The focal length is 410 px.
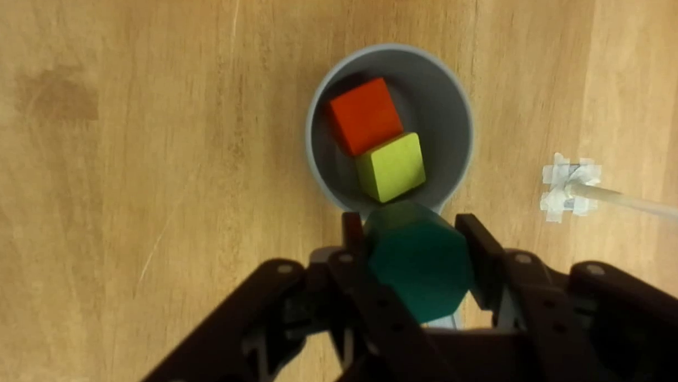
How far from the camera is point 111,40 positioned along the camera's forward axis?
0.22 meters

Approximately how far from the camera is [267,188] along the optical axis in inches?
9.68

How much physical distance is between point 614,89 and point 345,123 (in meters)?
0.21

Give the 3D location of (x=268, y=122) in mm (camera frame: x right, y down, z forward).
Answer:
(-42, -41, 241)

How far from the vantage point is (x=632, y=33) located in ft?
0.94

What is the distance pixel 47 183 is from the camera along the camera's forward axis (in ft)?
0.72

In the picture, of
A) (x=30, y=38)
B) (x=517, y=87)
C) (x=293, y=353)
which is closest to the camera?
(x=293, y=353)

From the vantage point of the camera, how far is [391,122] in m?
0.23

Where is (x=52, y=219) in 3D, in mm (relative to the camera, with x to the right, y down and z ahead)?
(-157, 16, 222)

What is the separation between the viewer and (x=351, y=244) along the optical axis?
13.7cm

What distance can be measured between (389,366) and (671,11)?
0.35 metres

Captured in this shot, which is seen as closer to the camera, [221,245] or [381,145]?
[381,145]

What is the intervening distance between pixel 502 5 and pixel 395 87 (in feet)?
0.31

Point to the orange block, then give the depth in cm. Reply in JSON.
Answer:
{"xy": [366, 116], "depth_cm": 22.1}

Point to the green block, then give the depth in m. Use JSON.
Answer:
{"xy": [421, 262], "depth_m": 0.144}

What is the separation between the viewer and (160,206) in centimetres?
23.4

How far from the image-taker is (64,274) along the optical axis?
227 millimetres

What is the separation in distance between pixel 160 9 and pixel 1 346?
0.21m

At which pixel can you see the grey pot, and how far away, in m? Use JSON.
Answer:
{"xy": [443, 118], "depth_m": 0.226}

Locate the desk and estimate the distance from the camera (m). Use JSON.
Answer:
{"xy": [144, 211], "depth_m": 0.232}

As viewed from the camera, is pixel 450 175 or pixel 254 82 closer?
pixel 450 175
